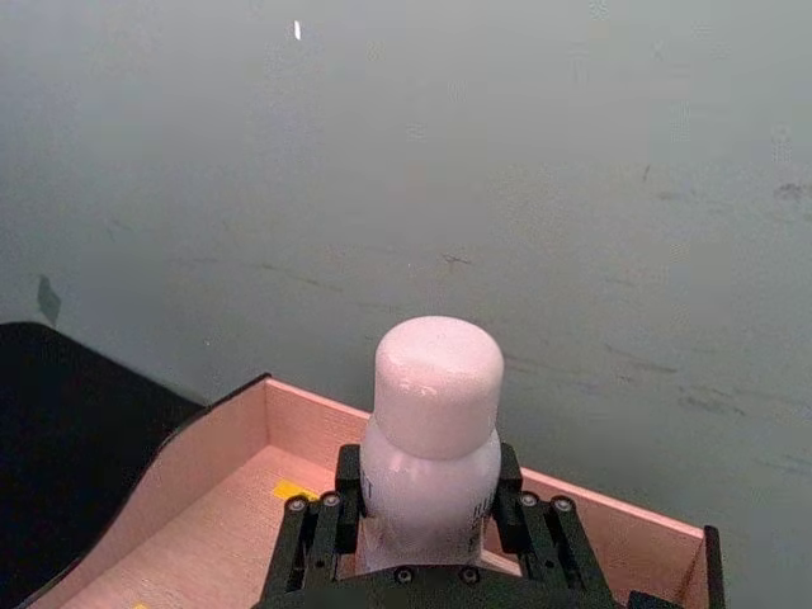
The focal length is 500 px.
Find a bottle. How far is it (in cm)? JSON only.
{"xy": [429, 444], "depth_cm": 12.5}
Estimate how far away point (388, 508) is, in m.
0.13
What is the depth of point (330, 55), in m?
0.33
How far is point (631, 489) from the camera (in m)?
0.32
